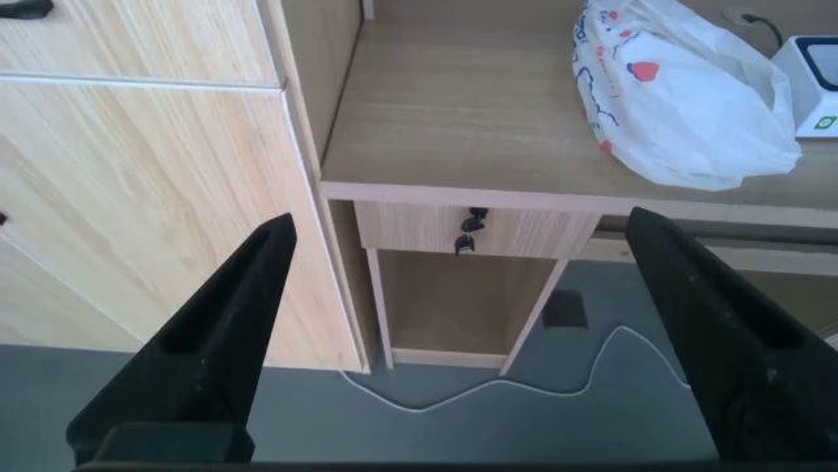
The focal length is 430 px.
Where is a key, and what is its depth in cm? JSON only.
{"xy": [470, 226], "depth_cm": 50.6}
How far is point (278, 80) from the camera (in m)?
0.367
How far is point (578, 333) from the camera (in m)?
1.130
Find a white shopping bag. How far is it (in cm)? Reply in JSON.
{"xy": [682, 85], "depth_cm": 40.6}
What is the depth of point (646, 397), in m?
1.039
